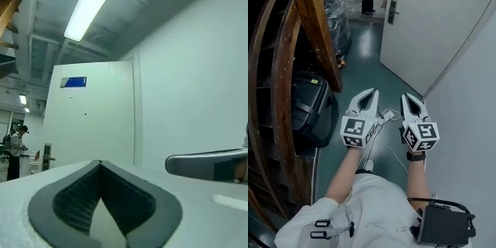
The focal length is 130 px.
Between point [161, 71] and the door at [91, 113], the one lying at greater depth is the door at [91, 113].
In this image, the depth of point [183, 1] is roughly 0.687 m.
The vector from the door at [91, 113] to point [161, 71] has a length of 0.666 m.
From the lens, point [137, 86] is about 1.069 m away.
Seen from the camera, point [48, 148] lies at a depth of 1.014 m.
